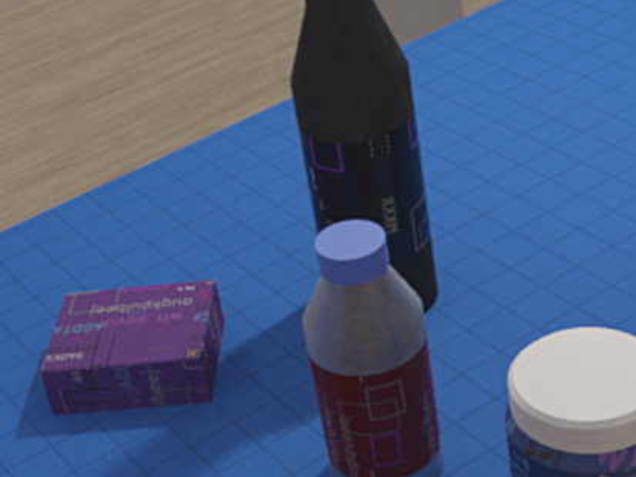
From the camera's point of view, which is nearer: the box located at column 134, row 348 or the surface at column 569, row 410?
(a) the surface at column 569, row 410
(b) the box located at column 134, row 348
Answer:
a
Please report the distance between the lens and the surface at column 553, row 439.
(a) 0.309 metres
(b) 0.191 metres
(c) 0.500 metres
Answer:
c
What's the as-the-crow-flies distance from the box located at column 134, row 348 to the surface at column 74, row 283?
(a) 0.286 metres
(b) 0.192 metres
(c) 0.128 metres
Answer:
c
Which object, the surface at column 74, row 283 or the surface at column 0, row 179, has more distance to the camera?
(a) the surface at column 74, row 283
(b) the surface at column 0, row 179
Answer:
b
